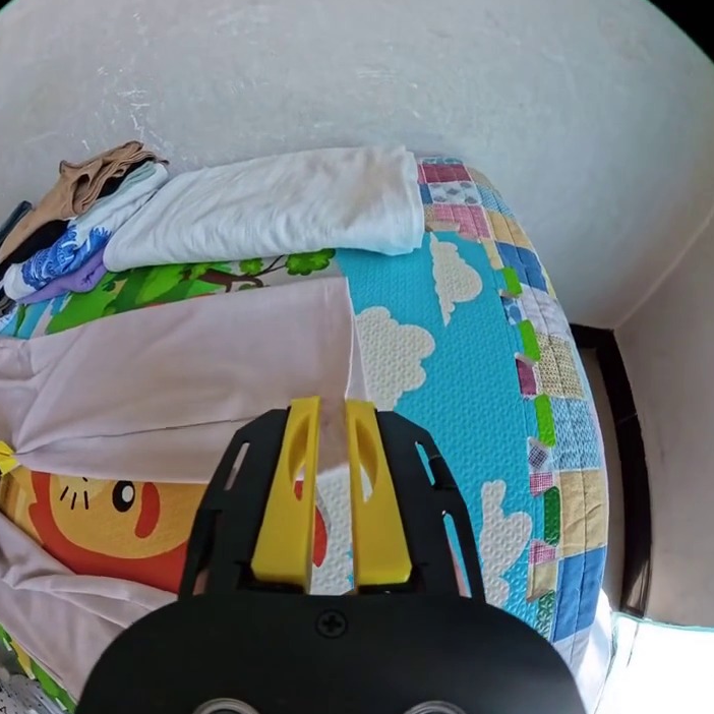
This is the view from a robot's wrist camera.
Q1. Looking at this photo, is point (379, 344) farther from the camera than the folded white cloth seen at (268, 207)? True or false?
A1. false

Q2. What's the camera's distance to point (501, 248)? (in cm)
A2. 40.7 centimeters

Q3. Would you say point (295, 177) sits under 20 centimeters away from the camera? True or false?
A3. false

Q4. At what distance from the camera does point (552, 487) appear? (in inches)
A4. 8.1 inches

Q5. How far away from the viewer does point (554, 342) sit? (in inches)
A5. 13.0 inches

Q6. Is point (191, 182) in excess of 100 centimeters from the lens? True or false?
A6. false

